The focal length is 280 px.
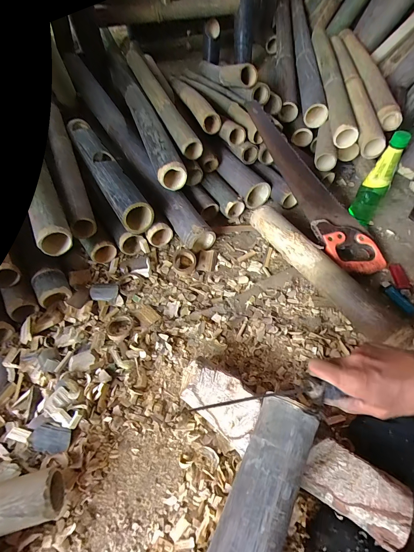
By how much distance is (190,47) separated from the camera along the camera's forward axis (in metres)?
1.33

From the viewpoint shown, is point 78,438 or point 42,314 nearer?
point 78,438

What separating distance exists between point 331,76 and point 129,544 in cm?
113.5

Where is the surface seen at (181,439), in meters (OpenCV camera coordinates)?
(-0.041, 0.261, 0.440)

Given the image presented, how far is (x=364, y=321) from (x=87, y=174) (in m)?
0.72

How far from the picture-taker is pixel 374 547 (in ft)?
1.09

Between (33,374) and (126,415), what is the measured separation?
0.638ft

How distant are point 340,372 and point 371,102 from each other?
0.71 m

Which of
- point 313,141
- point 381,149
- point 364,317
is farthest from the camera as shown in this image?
point 313,141

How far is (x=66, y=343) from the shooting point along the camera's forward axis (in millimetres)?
533

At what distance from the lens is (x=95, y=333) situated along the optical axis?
1.819ft

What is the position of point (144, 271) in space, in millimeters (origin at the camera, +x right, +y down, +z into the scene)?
(-140, -11, 622)

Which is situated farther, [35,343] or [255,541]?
[35,343]

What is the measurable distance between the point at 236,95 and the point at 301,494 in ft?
3.15

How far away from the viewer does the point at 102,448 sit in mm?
423

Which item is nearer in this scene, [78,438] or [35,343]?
[78,438]

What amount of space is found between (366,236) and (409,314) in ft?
0.60

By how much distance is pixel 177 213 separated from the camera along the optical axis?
639mm

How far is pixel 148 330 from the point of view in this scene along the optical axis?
539mm

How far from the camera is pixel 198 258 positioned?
0.64 m

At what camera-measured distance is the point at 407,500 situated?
33.4 cm

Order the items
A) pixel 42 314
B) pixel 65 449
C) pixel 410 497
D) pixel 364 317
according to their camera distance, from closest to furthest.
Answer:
pixel 410 497 < pixel 65 449 < pixel 364 317 < pixel 42 314

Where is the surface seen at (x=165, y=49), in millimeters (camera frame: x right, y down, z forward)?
(-200, -1087, 1329)
